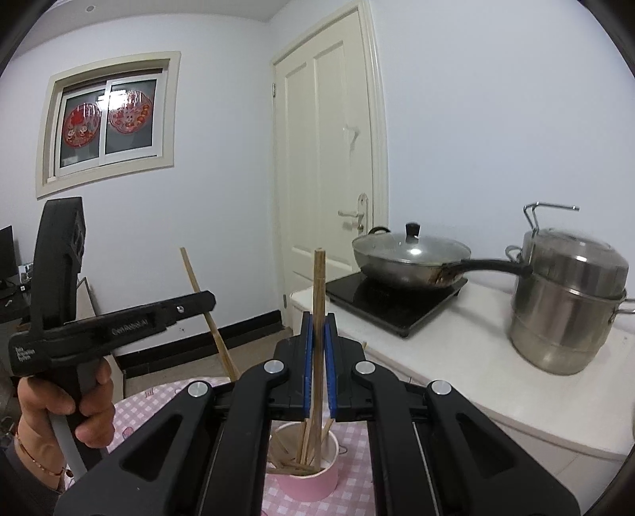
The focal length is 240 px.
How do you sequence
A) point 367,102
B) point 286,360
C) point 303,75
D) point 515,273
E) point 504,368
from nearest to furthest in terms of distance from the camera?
1. point 286,360
2. point 515,273
3. point 504,368
4. point 367,102
5. point 303,75

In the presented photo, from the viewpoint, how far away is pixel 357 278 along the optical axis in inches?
26.87

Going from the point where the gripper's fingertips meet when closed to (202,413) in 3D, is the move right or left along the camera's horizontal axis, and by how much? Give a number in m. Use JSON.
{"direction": "left", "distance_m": 0.035}

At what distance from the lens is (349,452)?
281 mm

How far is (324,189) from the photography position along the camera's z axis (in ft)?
4.042

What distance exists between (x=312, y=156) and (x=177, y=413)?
134.0 cm

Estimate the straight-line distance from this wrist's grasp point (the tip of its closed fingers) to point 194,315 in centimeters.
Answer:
11.3

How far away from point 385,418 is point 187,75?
1877 millimetres

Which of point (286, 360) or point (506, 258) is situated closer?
point (286, 360)

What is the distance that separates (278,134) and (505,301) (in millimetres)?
1549

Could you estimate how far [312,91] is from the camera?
112.2cm

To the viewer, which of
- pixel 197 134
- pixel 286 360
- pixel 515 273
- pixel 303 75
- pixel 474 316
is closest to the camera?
pixel 286 360

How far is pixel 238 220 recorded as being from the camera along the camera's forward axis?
5.286ft

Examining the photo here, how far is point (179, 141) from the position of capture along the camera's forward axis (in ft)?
4.080

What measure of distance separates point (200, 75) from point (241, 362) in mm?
1966

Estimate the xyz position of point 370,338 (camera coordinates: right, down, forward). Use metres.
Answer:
(0.109, 0.163, 0.473)

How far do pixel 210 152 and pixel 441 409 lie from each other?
1.681 m

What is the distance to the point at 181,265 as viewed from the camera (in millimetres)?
1439

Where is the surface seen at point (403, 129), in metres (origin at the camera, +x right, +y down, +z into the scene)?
(0.324, -0.480, 0.785)

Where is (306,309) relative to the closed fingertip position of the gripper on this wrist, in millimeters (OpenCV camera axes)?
(-28, 92, 486)

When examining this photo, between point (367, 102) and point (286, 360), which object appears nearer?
point (286, 360)

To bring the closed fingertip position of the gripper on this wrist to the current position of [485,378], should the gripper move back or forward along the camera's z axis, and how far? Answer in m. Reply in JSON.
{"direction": "forward", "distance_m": 0.181}

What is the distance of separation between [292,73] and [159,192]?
1.115 m

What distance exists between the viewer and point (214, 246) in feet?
5.073

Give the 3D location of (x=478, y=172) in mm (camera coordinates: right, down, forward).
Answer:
(502, -268, 611)

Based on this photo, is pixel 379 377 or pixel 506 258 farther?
pixel 506 258

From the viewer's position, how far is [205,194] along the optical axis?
1.437m
